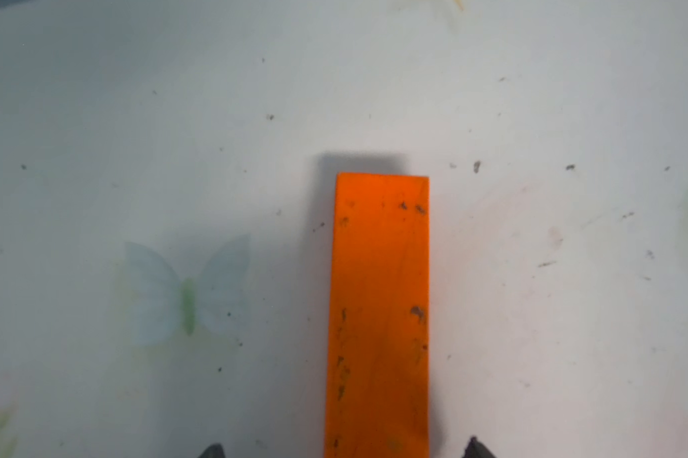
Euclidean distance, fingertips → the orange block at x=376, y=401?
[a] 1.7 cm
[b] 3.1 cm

[a] 1.7 cm

